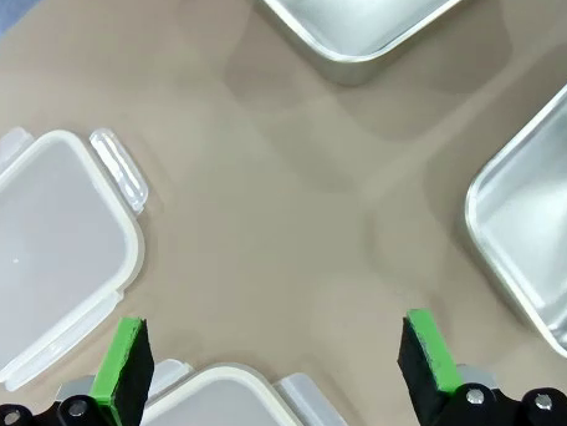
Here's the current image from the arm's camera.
The camera sees the spot at pixel column 297, row 406 at a depth of 10.4 in.
From the viewpoint of this photo, the spot at pixel column 162, row 87 is 11.8 in away.
From the viewpoint of this photo, the spot at pixel column 471, row 343 is 10.3 in away.
The spot at pixel column 240, row 140 is at a depth of 11.4 in.
The picture puts the spot at pixel column 299, row 262 at a depth of 10.9 in.
